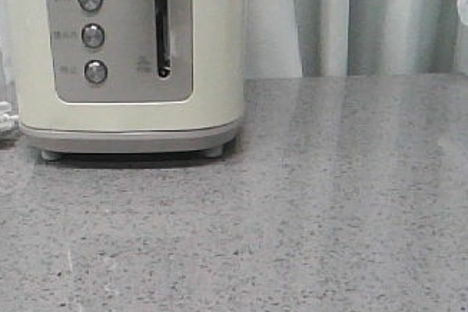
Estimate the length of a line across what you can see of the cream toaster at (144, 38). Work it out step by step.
Physical size ~ 13.9 cm
Edge pixels: (12, 38), (244, 38)
Apparent size = 244 - 12 = 232 px
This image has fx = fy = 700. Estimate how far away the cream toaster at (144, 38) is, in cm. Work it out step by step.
Depth = focal length * physical size / apparent size = 700 * 13.9 / 232 = 41.9 cm
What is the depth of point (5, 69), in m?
0.67
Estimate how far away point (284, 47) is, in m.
0.66
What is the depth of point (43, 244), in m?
0.35
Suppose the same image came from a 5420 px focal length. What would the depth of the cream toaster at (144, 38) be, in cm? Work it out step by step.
Depth = focal length * physical size / apparent size = 5420 * 13.9 / 232 = 324.7 cm
